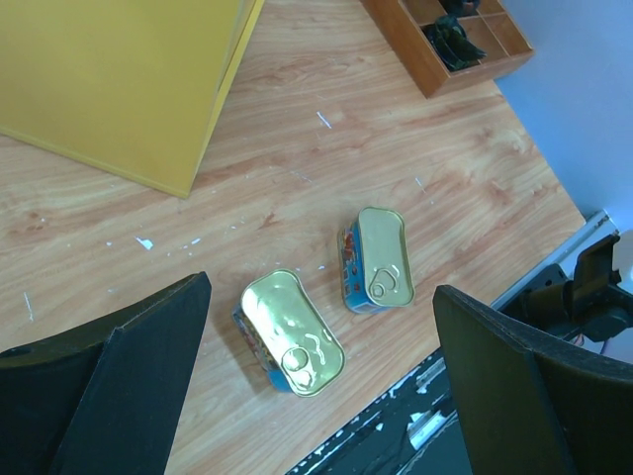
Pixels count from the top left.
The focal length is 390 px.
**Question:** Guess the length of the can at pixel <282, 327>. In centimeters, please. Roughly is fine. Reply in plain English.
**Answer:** Judging from the image, the can at pixel <282, 327> is about 10 centimeters long.

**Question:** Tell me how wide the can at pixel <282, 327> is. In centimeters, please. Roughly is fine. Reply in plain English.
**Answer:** A gripper closing on the can at pixel <282, 327> needs an opening of about 6 centimeters.

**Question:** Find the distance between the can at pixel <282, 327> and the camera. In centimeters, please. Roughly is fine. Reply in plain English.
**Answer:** As far as I can tell, the can at pixel <282, 327> is 31 centimeters from the camera.

